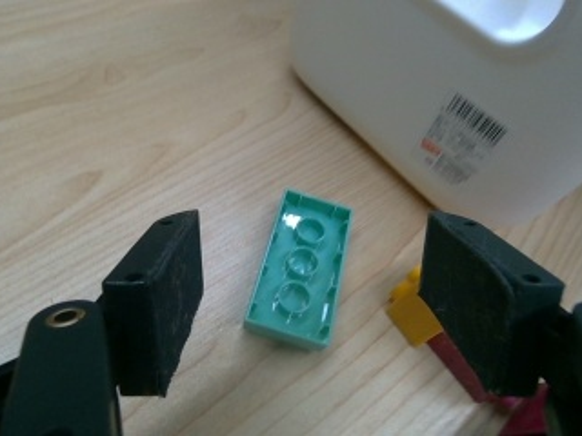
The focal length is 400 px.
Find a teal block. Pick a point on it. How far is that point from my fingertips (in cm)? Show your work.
Where the fingertips would meet: pixel (308, 244), depth: about 11.4 cm
Teal block: pixel (295, 300), depth: about 15.3 cm
Forward = object depth - fingertip depth = 15.3 - 11.4 = 3.9 cm
Right of the fingertips: about -0.2 cm
Down from the fingertips: about 2.4 cm
Straight-line distance = sqrt(forward^2 + right^2 + down^2) = sqrt(3.9^2 + (-0.2)^2 + 2.4^2) = 4.6 cm
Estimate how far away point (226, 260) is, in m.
0.166
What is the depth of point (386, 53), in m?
0.170
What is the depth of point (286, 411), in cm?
13.9
